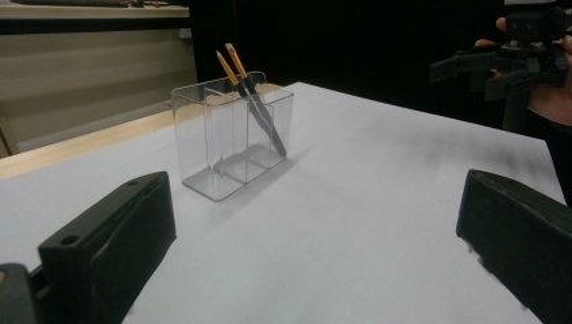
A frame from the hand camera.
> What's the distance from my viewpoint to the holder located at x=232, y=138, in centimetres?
27.3 centimetres.
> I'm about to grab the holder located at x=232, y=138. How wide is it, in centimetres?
13.1 centimetres.
